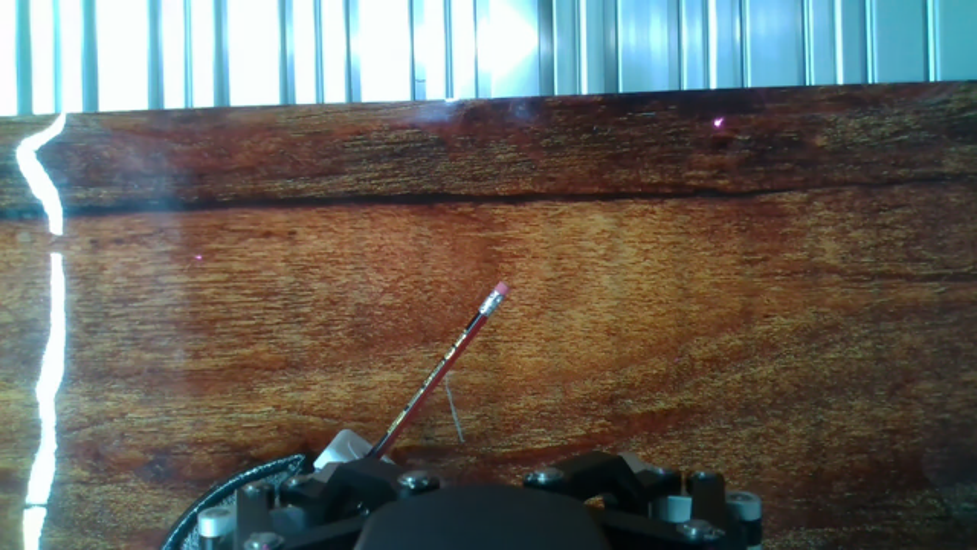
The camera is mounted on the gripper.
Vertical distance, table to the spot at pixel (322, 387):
0 centimetres.
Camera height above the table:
42 centimetres.
